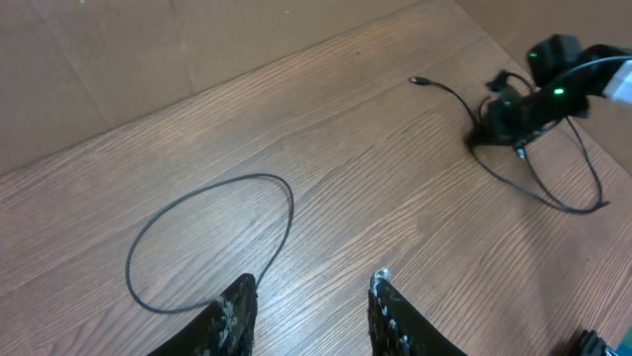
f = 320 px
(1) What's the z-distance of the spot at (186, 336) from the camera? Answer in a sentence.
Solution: That's 0.059 metres.
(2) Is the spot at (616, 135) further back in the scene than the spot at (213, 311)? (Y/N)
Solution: Y
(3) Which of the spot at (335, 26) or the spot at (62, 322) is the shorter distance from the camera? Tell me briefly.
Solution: Closer: the spot at (62, 322)
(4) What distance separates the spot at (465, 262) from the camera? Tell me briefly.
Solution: 0.572 metres or so.
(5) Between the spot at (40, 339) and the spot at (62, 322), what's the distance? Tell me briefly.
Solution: Best guess: 0.027 metres.
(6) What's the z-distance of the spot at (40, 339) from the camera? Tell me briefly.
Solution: 0.406 metres or so.
